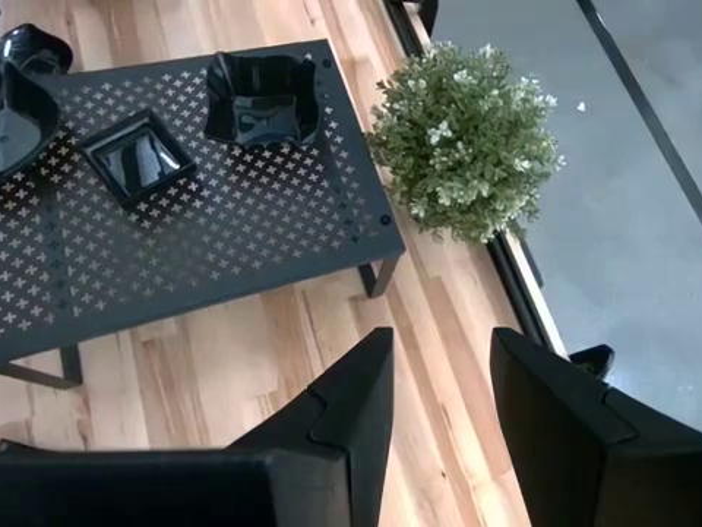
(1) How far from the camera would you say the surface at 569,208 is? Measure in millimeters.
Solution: It's roughly 1576 mm from the lens.
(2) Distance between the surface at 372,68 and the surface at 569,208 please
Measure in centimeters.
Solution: approx 117.6 cm
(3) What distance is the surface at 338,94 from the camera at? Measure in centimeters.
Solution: Around 44.5 cm.
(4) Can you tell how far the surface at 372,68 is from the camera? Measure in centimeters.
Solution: Looks like 65.6 cm.
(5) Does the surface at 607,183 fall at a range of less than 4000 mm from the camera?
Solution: yes
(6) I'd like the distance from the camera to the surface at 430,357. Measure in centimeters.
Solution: Approximately 51.8 cm.
